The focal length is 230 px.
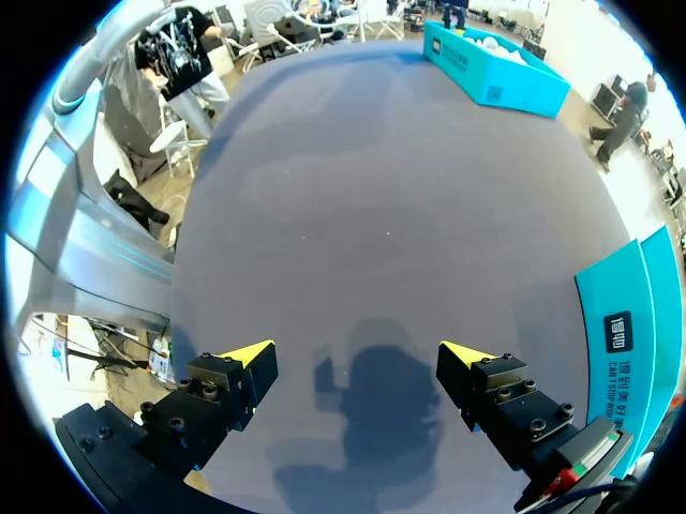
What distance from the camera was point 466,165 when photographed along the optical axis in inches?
12.01

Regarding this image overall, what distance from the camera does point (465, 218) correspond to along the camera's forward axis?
27.5cm

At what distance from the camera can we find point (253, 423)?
8.34 inches

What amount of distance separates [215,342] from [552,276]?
48.1 cm

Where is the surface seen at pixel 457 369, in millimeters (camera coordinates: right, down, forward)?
(43, 47, 84)

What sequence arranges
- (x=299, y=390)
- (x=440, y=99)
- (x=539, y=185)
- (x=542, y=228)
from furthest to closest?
(x=440, y=99) → (x=539, y=185) → (x=542, y=228) → (x=299, y=390)

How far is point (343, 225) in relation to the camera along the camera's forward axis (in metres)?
0.287

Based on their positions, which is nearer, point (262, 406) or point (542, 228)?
point (262, 406)

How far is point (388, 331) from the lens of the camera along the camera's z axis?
240 mm

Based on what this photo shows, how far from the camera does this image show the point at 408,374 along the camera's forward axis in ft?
0.727

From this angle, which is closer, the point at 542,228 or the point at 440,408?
the point at 440,408

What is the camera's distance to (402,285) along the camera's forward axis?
255 millimetres

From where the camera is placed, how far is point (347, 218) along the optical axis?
290 mm

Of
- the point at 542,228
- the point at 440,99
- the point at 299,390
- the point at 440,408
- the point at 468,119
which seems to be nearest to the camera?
the point at 440,408

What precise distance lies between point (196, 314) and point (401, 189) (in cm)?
35.0

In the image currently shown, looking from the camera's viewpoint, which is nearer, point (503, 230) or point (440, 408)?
point (440, 408)

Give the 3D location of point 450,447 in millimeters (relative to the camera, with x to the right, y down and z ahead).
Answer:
(109, 217, 183)

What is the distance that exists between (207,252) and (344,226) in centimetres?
22.2

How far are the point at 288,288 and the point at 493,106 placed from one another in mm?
577

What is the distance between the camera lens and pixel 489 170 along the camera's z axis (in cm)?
29.9

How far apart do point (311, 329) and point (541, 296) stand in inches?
11.99

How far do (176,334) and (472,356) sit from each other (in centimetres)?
38.6

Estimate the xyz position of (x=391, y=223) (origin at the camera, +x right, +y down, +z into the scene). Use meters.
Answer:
(0.043, -0.051, 0.282)
